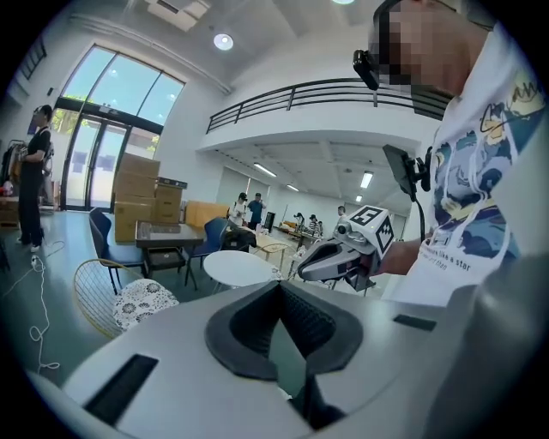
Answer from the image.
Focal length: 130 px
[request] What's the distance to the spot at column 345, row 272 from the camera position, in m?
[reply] approx. 0.186 meters
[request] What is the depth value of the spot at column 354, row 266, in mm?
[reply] approx. 193 millimeters
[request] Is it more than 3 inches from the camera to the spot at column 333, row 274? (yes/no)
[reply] yes
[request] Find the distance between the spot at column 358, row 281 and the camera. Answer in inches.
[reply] approx. 8.1 inches
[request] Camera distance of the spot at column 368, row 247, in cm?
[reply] approx. 19.0 centimeters
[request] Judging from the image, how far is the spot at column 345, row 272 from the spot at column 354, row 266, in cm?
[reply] approx. 2.3 centimeters
